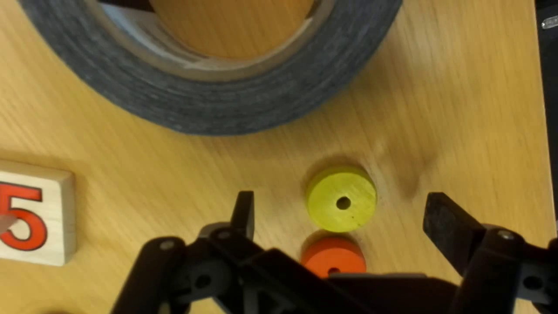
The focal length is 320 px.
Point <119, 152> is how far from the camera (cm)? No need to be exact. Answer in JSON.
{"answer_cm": 17}
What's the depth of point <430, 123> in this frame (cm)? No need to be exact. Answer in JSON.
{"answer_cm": 16}
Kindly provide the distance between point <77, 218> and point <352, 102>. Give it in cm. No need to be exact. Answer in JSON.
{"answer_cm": 16}
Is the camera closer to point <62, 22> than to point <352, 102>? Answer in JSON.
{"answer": true}
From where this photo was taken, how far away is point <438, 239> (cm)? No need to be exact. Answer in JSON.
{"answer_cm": 15}
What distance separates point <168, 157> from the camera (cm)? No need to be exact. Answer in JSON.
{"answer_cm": 17}
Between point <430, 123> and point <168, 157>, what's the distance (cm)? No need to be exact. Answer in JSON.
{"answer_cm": 14}
